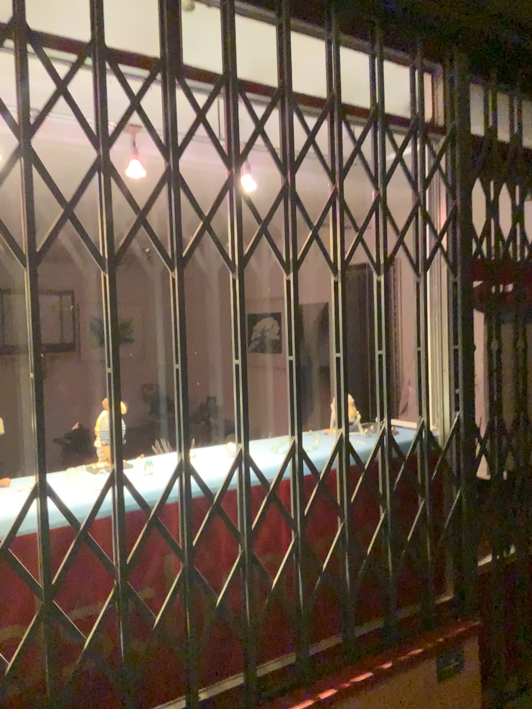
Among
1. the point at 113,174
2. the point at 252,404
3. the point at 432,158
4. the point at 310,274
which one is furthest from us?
the point at 252,404

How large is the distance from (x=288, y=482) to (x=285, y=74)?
1063 mm

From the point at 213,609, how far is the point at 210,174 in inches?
63.6

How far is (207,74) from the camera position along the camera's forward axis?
138 centimetres

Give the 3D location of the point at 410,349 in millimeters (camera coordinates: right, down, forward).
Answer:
(728, 11, 2967)

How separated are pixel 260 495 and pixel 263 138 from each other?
89 cm

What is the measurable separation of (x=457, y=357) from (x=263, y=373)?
7.85 ft

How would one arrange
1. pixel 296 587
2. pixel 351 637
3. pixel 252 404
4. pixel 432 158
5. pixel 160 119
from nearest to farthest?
pixel 160 119 < pixel 296 587 < pixel 351 637 < pixel 432 158 < pixel 252 404

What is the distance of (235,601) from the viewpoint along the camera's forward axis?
143 cm

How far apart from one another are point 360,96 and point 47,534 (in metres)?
1.50

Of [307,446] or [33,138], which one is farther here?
[33,138]

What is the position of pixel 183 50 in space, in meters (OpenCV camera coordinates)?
(-0.20, -0.74, 1.47)

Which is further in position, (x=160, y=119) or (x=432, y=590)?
(x=432, y=590)

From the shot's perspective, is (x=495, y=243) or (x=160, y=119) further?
(x=495, y=243)

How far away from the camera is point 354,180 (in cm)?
256

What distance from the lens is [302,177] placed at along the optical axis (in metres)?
2.57

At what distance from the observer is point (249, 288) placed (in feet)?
13.8

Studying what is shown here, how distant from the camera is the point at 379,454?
171 cm

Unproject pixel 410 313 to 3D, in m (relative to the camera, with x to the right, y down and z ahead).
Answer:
(0.73, -0.17, 2.97)

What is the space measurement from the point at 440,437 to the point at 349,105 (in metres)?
1.06

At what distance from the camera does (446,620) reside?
176 centimetres

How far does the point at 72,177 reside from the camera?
1.93m

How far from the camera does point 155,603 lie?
1.32 metres
